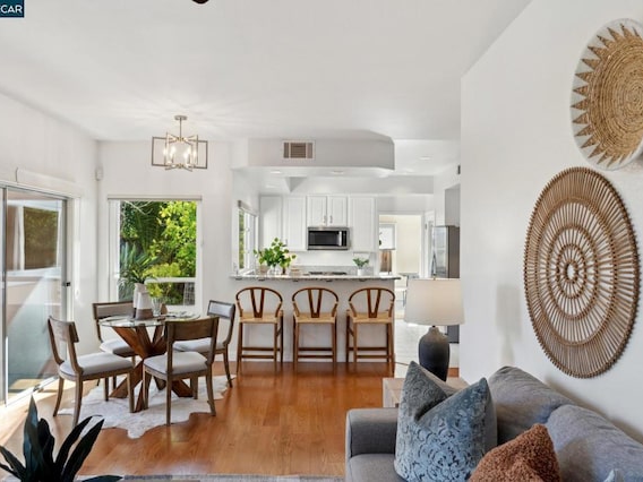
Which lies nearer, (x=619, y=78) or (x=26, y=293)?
(x=619, y=78)

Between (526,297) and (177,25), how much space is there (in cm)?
236

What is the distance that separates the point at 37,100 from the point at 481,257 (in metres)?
3.83

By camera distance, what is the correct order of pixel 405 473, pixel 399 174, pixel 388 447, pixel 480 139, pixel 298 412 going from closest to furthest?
pixel 405 473 → pixel 388 447 → pixel 480 139 → pixel 298 412 → pixel 399 174

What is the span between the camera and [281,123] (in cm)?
469

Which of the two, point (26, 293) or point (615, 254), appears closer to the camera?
point (615, 254)

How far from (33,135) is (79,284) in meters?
1.72

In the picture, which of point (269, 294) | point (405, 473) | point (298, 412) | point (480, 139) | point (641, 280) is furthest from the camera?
point (269, 294)

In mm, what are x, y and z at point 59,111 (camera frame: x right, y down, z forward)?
(-2449, -1211, 4290)

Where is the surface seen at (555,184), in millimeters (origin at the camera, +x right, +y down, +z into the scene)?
(1016, -244, 2025)

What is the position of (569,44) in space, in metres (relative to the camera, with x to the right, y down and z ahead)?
(1.04, -0.82, 1.95)

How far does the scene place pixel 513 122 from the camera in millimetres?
2466

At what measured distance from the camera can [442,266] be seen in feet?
22.7

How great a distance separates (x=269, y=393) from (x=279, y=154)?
8.70 ft

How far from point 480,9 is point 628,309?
5.51ft

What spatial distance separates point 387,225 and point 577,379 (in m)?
8.38

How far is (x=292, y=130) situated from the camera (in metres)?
4.97

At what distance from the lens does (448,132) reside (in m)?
4.98

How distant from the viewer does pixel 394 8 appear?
2401mm

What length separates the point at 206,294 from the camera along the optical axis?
18.2 ft

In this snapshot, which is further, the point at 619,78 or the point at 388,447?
the point at 388,447

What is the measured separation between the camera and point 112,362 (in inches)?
143

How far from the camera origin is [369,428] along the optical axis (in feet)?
7.05
